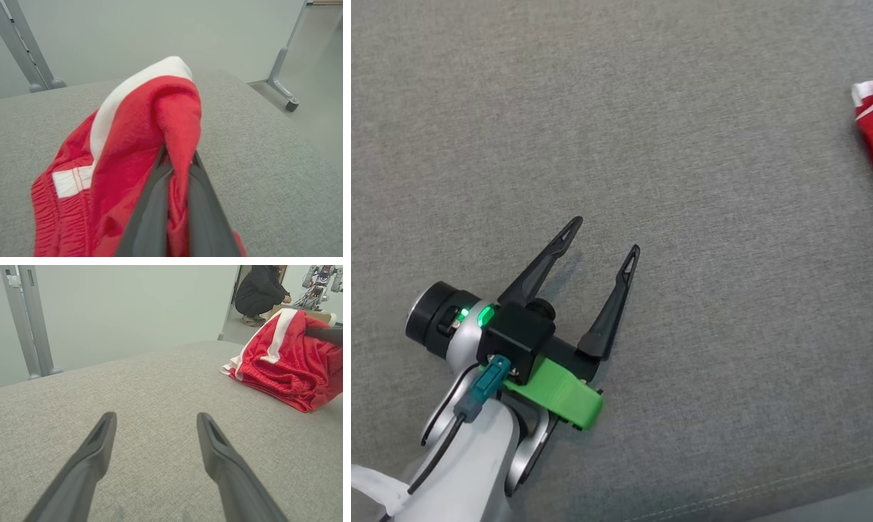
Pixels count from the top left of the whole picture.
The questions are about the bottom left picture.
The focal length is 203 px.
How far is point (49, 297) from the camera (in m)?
0.531
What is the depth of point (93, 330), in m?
0.657
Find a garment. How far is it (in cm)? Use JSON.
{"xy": [291, 365], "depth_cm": 29.4}
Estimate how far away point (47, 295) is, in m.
0.527
